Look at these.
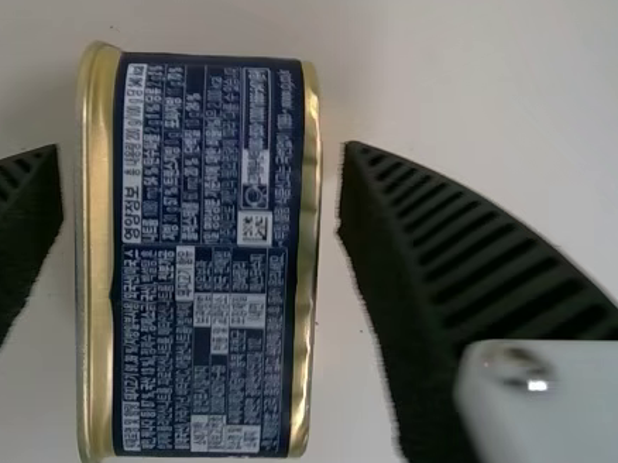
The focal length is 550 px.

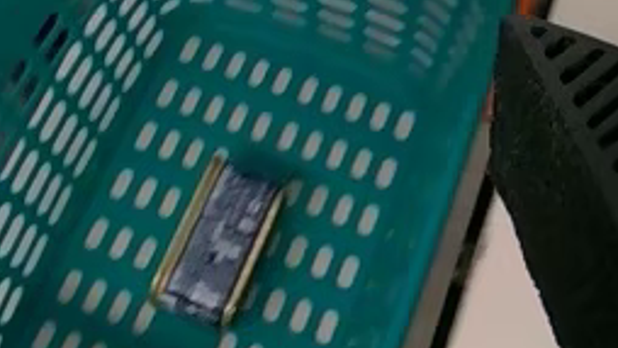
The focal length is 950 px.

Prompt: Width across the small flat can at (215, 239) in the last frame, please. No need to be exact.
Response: ~0.05 m

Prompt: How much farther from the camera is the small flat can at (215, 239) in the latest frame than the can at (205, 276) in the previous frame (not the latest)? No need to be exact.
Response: 0.46 m

